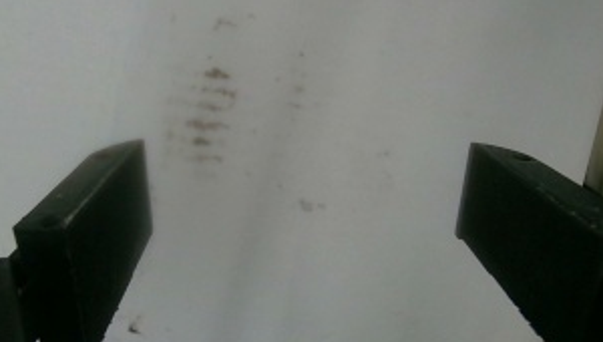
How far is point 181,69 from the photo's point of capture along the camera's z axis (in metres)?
0.281

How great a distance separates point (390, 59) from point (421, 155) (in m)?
0.064

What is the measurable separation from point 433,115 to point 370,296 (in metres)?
0.122

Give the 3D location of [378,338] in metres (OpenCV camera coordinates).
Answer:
(0.049, 0.108, 0.291)

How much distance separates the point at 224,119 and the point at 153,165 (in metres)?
0.057

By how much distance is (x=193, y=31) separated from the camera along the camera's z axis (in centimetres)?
27.9

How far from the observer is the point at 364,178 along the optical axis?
0.934 ft

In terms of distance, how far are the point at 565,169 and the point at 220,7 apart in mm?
241

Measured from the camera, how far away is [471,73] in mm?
280

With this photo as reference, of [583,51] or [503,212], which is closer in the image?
[503,212]

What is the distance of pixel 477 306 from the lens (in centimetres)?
29.0

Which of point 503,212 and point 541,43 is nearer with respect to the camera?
point 503,212

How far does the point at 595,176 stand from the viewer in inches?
17.72

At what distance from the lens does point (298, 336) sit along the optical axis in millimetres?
291

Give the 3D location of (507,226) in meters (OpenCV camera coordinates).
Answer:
(0.041, 0.011, 0.092)

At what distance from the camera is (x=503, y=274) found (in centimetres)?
9.4

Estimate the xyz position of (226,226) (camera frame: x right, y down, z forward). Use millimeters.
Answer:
(-50, 36, 287)

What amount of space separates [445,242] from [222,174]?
0.149 m

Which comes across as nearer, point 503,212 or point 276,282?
point 503,212

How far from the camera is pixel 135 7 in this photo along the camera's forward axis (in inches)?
10.95

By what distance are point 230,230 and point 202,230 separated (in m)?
0.019
